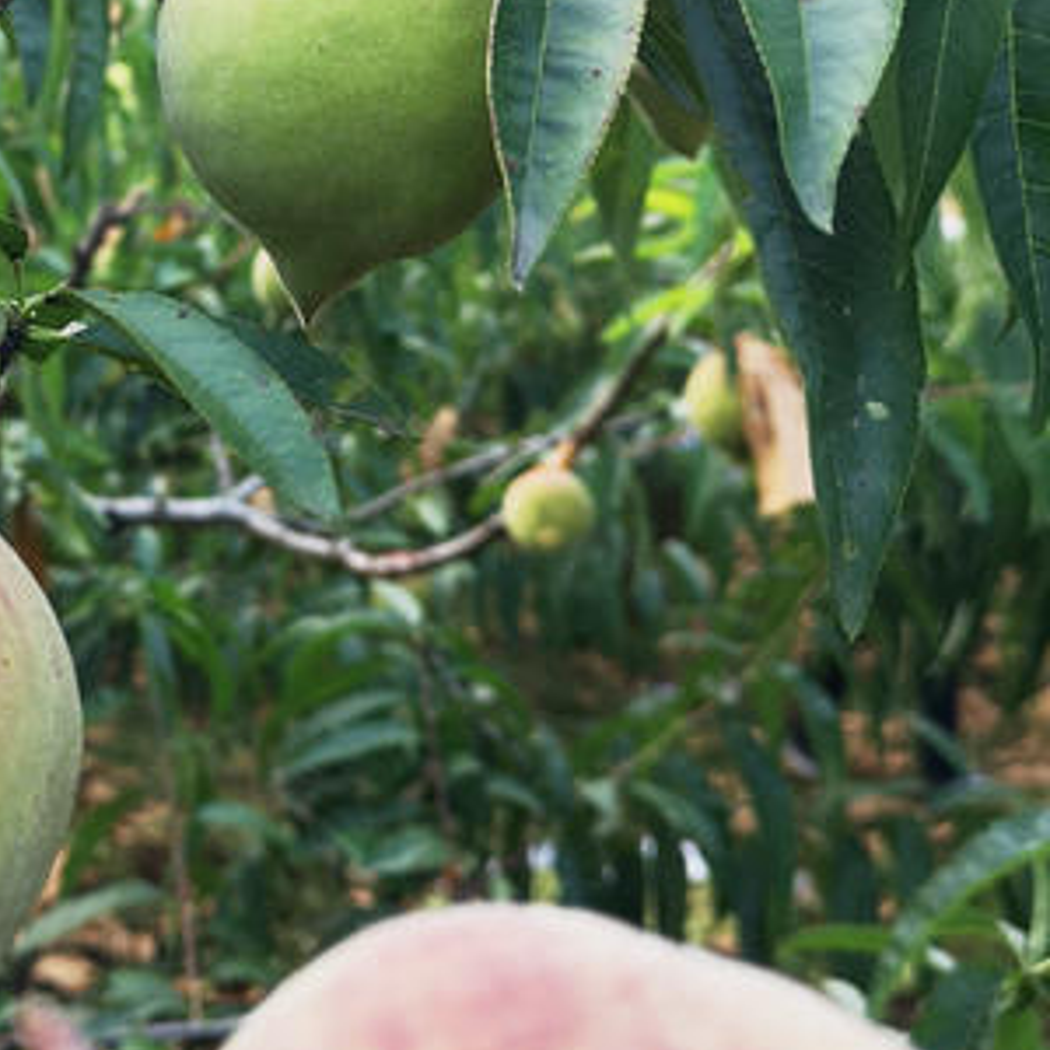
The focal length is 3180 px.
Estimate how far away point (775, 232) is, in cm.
47.9
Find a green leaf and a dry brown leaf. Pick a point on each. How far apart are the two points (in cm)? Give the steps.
Green leaf: at (813, 278), depth ≈ 48.1 cm
Dry brown leaf: at (775, 425), depth ≈ 98.9 cm
Offset across the image ≈ 9.6 cm
Depth offset = 98.9 − 48.1 = 50.8 cm
Distance = √(offset across the image² + depth offset²) = √(9.6² + 50.8²) = 51.7 cm
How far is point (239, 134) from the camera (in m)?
0.51
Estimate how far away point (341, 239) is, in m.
0.52
